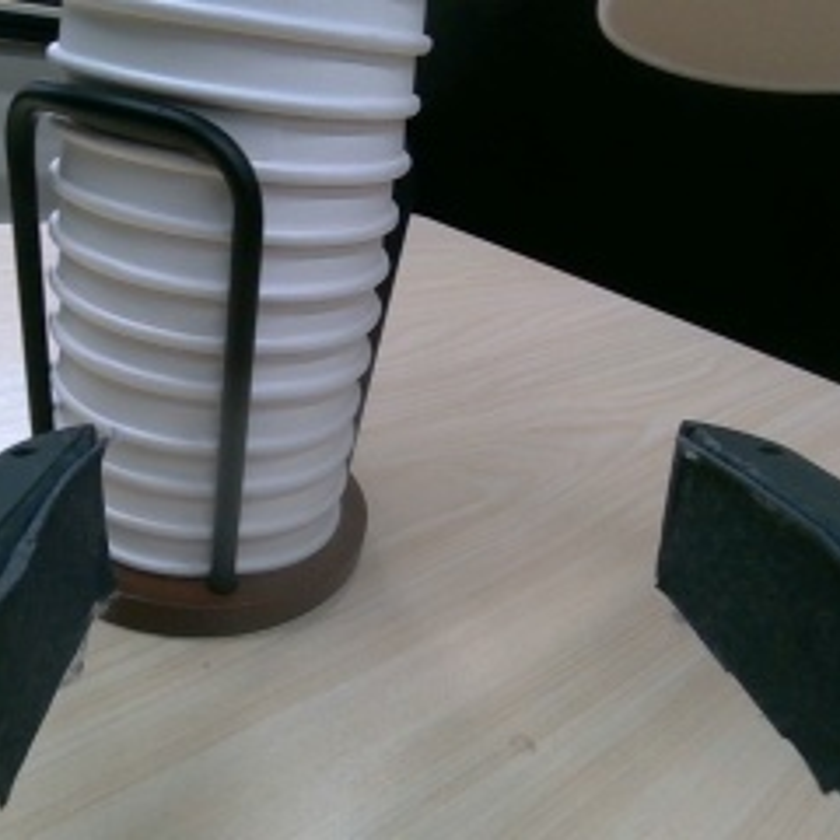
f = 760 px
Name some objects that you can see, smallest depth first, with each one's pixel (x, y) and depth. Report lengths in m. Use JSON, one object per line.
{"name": "black metal cup holder", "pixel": [134, 117], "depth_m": 0.147}
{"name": "white paper cup stack", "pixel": [316, 96], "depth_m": 0.151}

